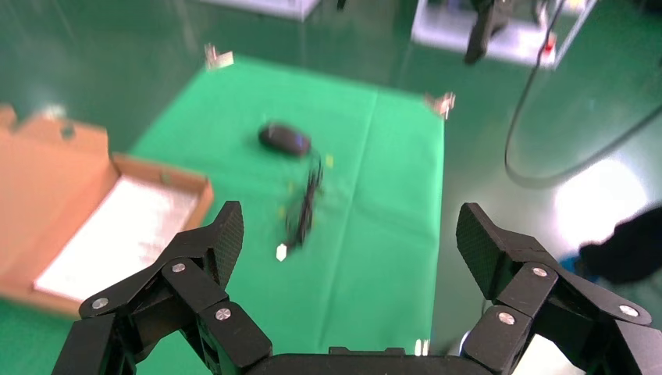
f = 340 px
| depth order the spot at (311, 307) vs the spot at (312, 226) - farther | spot at (312, 226) |
| range to the spot at (231, 351) (mm) | 76 |
| the spot at (311, 307) distance from the spot at (156, 294) (mm) | 385 |
| measured depth of the spot at (606, 358) (mm) | 88 |
| depth order the spot at (156, 294) vs the spot at (56, 196) - farther | spot at (56, 196) |
| d(the spot at (56, 196), the spot at (231, 351)) (mm) | 566 |
| depth of the spot at (410, 189) (mm) | 608 |
